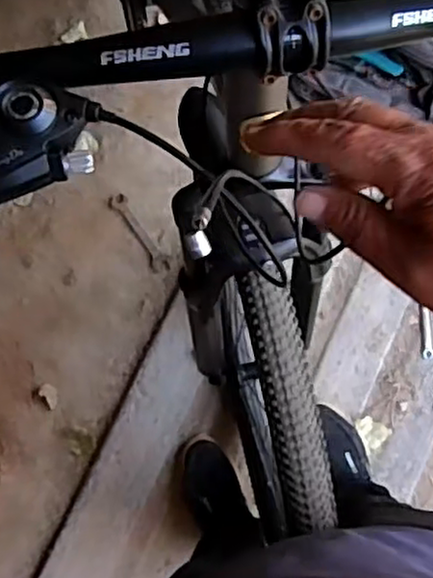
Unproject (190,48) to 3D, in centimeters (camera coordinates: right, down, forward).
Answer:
(-1.3, -12.5, 34.6)

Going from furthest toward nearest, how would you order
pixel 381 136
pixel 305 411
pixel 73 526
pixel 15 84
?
1. pixel 73 526
2. pixel 305 411
3. pixel 15 84
4. pixel 381 136

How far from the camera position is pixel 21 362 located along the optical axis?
4.389ft

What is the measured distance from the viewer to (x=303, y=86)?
123.8cm

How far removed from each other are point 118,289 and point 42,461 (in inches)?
13.43

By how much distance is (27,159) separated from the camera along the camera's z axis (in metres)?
0.331

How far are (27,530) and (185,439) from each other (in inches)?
12.69

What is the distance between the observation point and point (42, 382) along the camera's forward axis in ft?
4.334

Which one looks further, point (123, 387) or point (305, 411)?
point (123, 387)

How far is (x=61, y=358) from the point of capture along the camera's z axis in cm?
132.8

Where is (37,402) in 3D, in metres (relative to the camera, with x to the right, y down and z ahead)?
(-0.328, 0.209, 1.316)

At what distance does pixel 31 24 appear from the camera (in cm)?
134.9

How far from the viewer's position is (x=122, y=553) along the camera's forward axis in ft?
4.229

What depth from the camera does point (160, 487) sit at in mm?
1287

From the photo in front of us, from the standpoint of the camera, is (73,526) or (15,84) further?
(73,526)

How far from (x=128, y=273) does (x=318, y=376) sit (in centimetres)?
41.6

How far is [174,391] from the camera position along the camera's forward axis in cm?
128.7

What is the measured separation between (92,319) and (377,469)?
0.600 m

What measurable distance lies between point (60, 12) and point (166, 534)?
1027mm

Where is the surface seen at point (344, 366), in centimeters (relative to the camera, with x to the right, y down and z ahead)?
(24.4, 14.5, 125.5)

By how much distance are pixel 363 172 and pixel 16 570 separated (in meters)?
1.217

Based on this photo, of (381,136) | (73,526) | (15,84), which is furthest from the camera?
(73,526)
